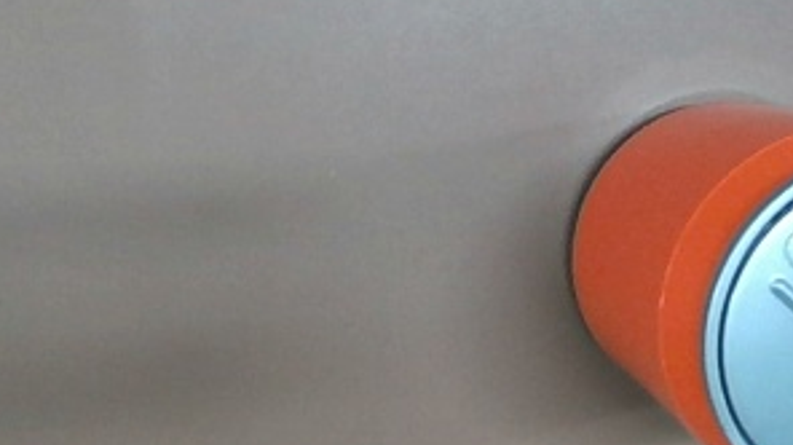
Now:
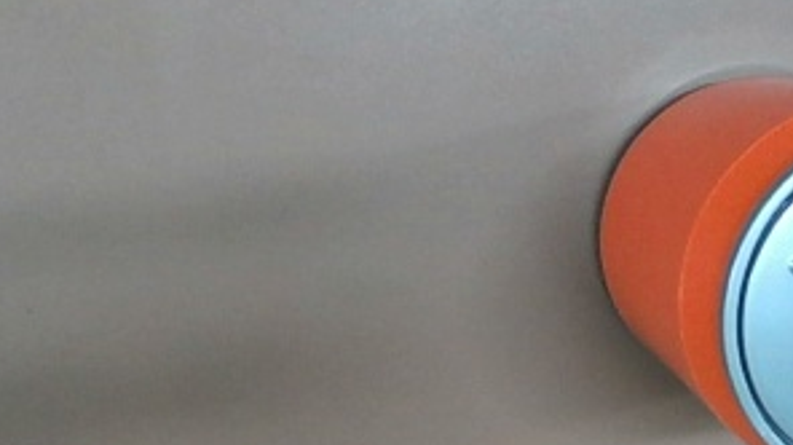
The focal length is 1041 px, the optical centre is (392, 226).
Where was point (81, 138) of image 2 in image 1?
[61, 129]
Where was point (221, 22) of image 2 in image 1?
[208, 21]
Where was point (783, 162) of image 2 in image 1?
[767, 185]
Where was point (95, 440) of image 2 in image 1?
[59, 436]
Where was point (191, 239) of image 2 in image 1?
[167, 237]
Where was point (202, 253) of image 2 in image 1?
[177, 250]
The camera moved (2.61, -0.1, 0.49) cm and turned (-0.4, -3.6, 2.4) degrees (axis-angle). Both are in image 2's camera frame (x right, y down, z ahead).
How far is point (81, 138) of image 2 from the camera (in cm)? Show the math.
Same point in image 1: (61, 129)
Lens distortion: small
Without the rotation = (61, 129) rotated by (0.4, 3.6, -2.4) degrees = (128, 136)
Parallax in x = 128 - 81 = 47 px
Pixels from centre = 128 - 392 = -264 px
Depth = (focal length · move right - pixels from centre · move ahead) / parallax = (1041 · 2.61 - (-264) · 0.49) / 47 = (2717.01 - (-129.36)) / 47 = 2846.37 / 47 = 60.6 cm
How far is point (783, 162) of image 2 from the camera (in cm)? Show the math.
Same point in image 1: (767, 185)
Lens distortion: small
Without the rotation = (767, 185) rotated by (0.4, 3.6, -2.4) degrees = (841, 159)
Parallax in x = 841 - 783 = 58 px
Pixels from centre = 841 - 392 = 449 px
Depth = (focal length · move right - pixels from centre · move ahead) / parallax = (1041 · 2.61 - 449 · 0.49) / 58 = (2717.01 - 220.01) / 58 = 2497 / 58 = 43.1 cm
